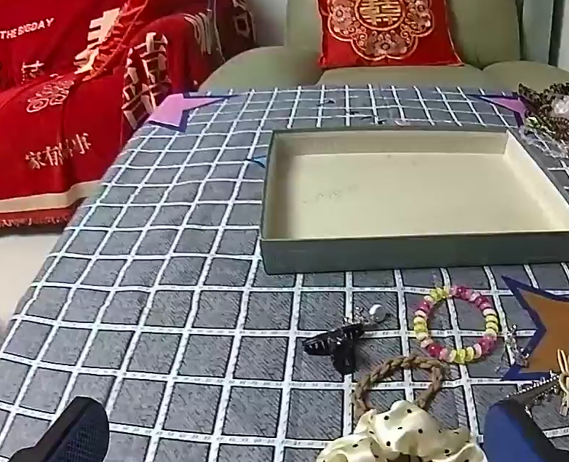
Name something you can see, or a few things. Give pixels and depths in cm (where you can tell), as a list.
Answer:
- empty grey tray (423, 251): 34.5 cm
- braided brown band (399, 375)
- pastel bead bracelet (456, 323)
- red sofa (34, 66): 159.4 cm

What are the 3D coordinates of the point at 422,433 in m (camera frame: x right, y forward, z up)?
(0.071, 0.205, -0.102)

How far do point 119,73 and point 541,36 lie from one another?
4.558 ft

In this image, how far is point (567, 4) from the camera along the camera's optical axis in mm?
1177

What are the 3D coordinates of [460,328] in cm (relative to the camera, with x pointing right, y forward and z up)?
(12.9, 30.4, -6.9)

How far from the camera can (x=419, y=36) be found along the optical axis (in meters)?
1.165

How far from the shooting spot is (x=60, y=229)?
1.442 meters

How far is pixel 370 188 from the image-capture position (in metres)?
0.454

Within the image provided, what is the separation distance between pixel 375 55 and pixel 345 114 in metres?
0.672

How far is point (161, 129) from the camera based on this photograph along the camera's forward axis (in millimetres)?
640

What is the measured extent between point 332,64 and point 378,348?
42.98 inches

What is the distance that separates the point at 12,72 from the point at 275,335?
1.928 m

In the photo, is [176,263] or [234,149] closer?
[176,263]

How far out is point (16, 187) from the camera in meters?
1.304

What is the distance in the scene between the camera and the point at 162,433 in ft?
0.831

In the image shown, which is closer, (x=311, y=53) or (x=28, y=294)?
(x=28, y=294)

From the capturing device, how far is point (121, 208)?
47.0cm

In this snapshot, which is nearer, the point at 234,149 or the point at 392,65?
the point at 234,149
